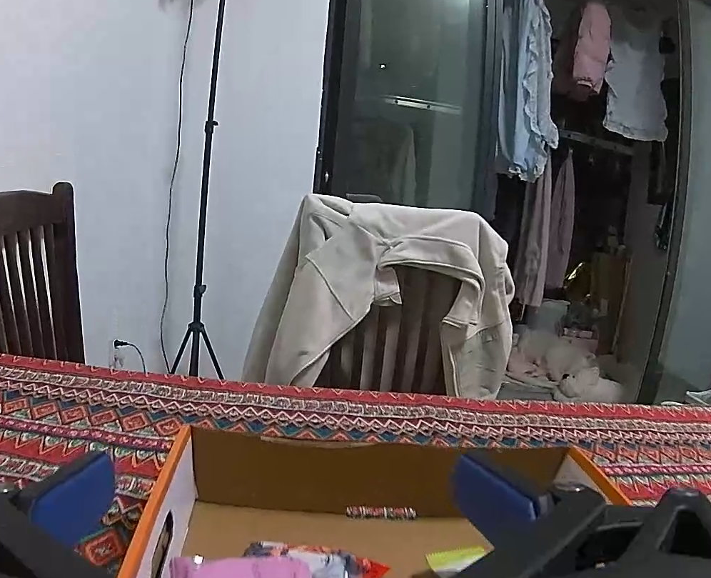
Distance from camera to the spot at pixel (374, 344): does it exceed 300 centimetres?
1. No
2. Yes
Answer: 1
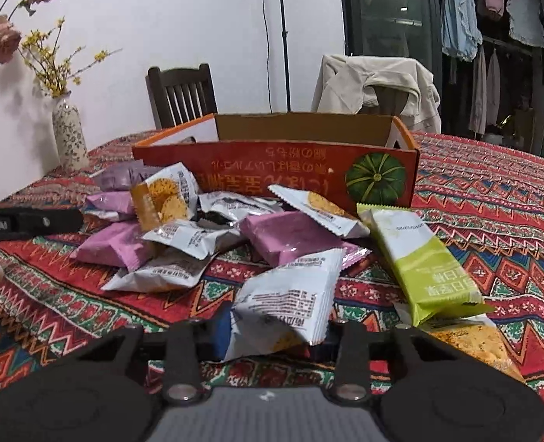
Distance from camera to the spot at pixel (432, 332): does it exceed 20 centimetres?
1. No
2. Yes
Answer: 1
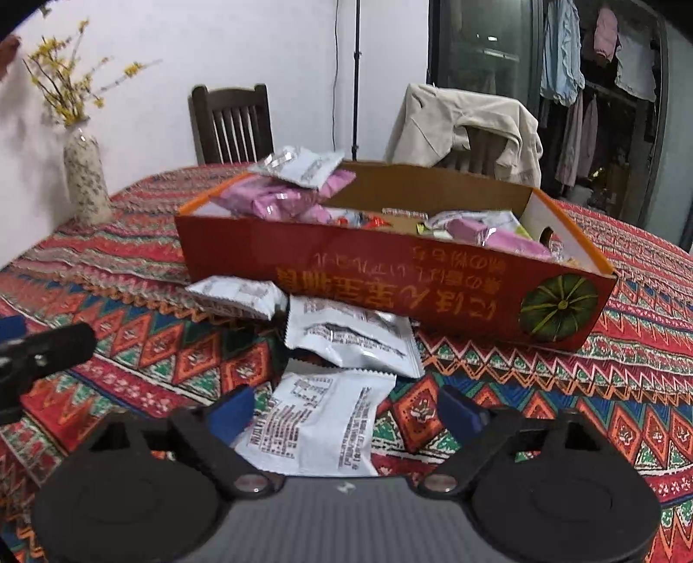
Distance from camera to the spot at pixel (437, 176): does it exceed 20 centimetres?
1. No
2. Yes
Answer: 2
